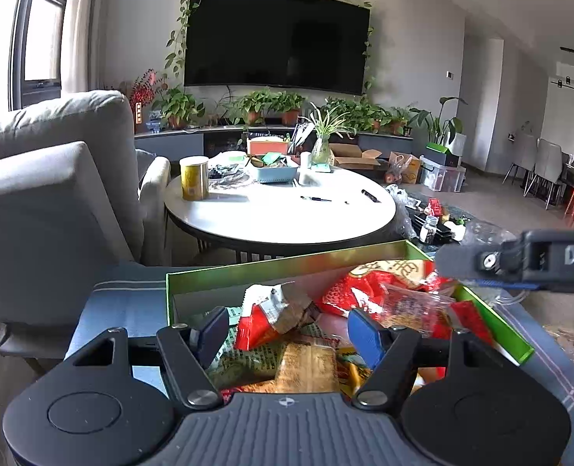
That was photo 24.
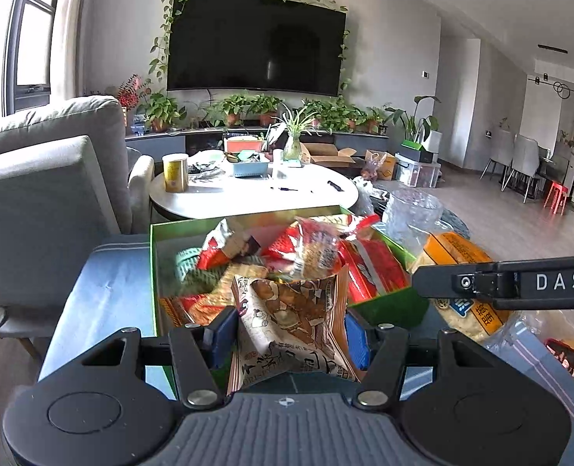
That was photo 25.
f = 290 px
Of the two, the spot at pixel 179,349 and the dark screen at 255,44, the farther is the dark screen at 255,44.
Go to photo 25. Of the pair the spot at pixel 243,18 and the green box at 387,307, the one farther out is the spot at pixel 243,18.
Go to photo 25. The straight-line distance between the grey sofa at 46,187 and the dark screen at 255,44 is 2.274 meters.
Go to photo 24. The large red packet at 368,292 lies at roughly 0.246 meters from the camera.
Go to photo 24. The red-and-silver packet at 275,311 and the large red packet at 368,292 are 0.096 meters apart.
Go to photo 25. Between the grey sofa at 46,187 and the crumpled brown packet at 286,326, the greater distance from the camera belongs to the grey sofa.
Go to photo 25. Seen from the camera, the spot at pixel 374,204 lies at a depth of 1.060 meters.
